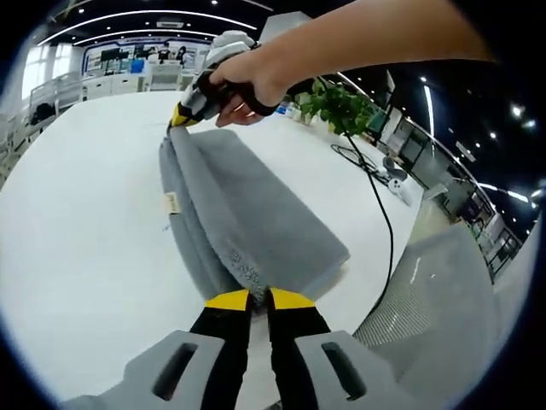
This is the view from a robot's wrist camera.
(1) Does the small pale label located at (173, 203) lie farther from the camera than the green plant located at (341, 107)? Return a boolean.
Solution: False
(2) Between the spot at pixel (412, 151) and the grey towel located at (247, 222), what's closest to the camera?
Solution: The grey towel located at (247, 222).
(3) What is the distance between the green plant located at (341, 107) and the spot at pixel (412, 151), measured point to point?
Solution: 629.2 cm.
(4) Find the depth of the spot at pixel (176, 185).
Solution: 21.9 cm.
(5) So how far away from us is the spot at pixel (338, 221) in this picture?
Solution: 30.5 cm.
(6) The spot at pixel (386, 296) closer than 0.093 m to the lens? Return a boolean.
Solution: False
